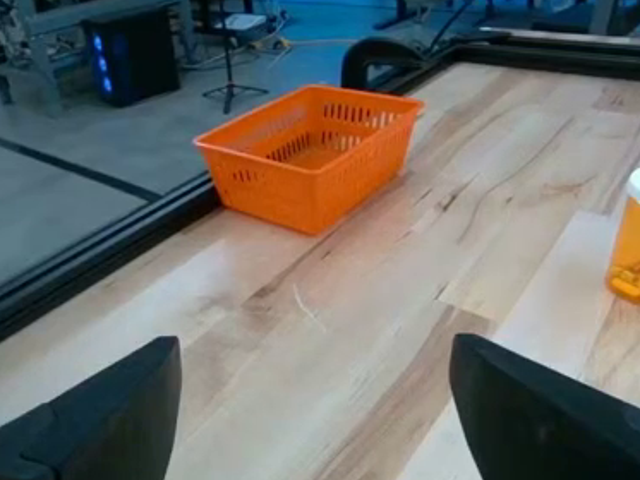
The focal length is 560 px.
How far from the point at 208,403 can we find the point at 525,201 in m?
0.282

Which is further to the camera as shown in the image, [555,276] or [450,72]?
[450,72]

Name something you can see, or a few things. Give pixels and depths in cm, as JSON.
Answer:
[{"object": "basket", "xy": [311, 153], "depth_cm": 50.0}]

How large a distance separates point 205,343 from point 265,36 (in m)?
3.999

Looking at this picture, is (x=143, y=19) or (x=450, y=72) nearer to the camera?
(x=450, y=72)

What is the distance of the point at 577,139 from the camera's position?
20.25 inches

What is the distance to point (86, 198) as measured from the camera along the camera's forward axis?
87.63 inches

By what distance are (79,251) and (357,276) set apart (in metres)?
0.180

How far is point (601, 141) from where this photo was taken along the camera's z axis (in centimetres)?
51.2

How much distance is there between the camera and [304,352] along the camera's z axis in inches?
11.50

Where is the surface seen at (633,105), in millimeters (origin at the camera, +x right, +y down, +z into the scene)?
(308, -132, 581)

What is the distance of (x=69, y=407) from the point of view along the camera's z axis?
7.1 centimetres

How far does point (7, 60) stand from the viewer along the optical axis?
324.4 centimetres

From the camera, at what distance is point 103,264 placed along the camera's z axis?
35.4cm

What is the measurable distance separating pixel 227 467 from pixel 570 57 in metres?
0.634

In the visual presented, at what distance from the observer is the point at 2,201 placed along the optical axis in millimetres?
2222

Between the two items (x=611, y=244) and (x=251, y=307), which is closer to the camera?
(x=251, y=307)

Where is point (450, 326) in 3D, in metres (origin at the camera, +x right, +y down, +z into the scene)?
(0.070, 0.047, 0.308)
